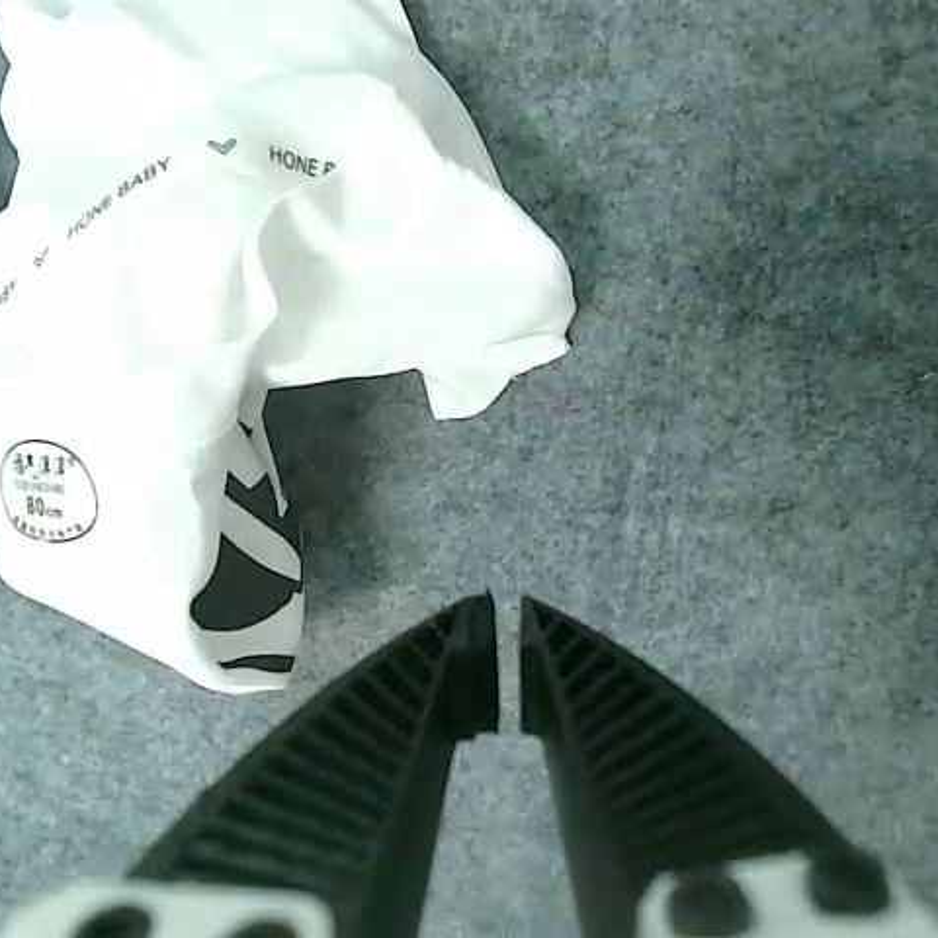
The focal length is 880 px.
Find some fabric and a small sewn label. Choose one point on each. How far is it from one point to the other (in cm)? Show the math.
Fabric: pixel (260, 204), depth: about 18.1 cm
Small sewn label: pixel (47, 483), depth: about 18.2 cm
Offset across the image: about 7.2 cm
Depth offset = 18.2 - 18.1 = 0.1 cm
Straight-line distance = sqrt(offset across the image^2 + depth offset^2) = sqrt(7.2^2 + 0.1^2) = 7.2 cm
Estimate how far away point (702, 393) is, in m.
0.237
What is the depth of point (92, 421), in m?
0.178
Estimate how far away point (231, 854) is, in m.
0.082
